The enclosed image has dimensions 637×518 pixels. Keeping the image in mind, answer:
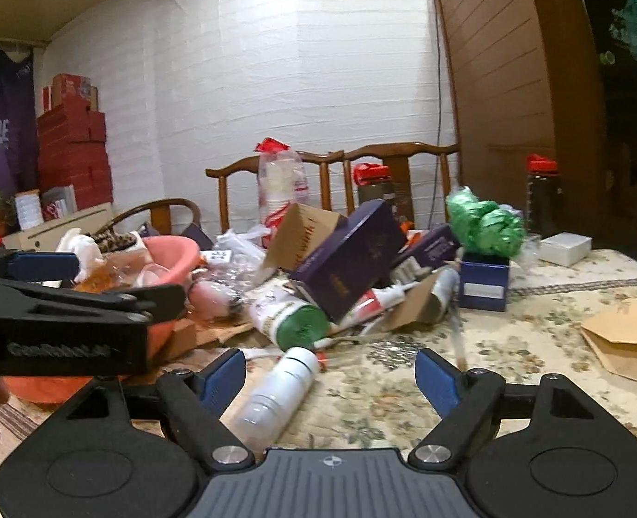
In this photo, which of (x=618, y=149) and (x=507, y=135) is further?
(x=507, y=135)

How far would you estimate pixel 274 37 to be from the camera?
131.1 cm

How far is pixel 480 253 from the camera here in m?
0.364

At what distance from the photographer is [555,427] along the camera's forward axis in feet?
0.175

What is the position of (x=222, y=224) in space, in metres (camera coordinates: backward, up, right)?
(-1.217, 0.126, -0.348)

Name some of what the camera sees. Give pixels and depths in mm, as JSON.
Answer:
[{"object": "counter", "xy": [529, 305], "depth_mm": 358}, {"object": "dark purple box", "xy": [349, 258], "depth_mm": 351}, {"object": "green-capped white bottle", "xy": [289, 318], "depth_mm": 324}, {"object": "open cardboard box", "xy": [299, 235], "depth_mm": 400}, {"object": "small blue box", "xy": [483, 283], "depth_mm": 355}]

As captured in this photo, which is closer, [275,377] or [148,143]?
[275,377]

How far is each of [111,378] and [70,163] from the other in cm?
173.5

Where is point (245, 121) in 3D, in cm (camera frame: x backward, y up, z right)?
(-145.1, 62.0, -33.2)

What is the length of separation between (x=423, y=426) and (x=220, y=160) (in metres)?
1.524

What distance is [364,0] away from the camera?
4.105 ft

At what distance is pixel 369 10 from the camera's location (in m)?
1.267

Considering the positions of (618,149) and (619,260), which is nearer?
(619,260)

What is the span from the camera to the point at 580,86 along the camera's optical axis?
578 millimetres

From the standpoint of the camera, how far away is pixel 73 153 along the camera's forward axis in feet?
4.315

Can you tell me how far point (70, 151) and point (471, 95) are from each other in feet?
5.950

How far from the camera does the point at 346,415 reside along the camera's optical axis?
9.79 inches

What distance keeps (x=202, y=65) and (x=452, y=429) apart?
1745 millimetres
